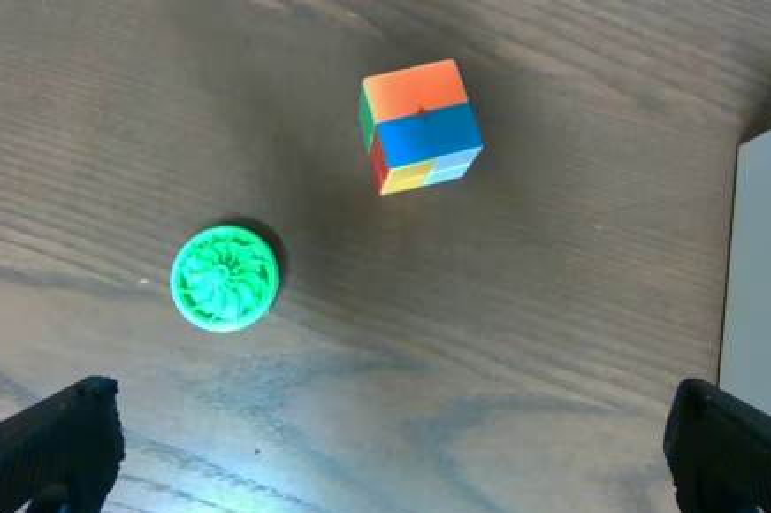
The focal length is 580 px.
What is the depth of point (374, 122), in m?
0.285
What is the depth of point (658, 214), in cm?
33.7
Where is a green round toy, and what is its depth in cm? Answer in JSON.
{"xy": [227, 269], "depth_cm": 28.0}
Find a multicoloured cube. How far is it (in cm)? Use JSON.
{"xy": [423, 140], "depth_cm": 28.0}
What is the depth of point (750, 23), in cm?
37.8
